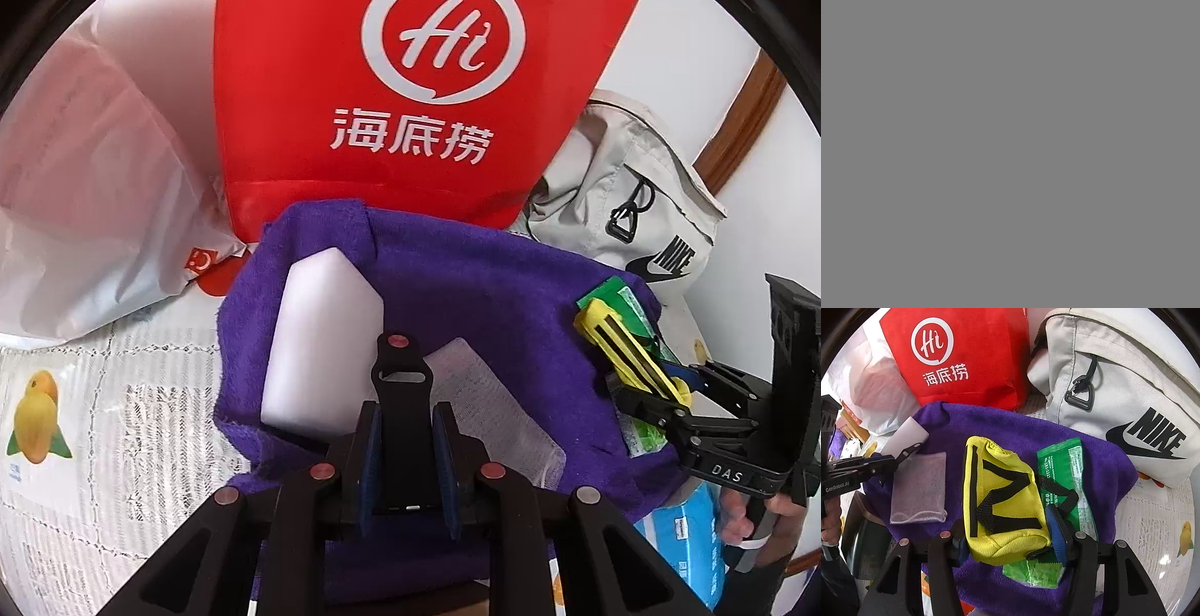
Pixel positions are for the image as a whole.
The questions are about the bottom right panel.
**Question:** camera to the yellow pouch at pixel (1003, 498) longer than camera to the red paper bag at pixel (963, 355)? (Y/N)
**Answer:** N

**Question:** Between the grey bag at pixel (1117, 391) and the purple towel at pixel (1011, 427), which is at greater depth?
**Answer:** That would be the purple towel.

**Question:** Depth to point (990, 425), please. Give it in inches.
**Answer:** 8 in or so.

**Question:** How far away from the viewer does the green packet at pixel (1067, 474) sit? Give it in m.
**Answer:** Maybe 0.14 m.

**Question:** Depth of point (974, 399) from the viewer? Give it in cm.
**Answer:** The camera is 21 cm from point (974, 399).

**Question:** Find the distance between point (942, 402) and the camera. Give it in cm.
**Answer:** 22 cm, roughly.

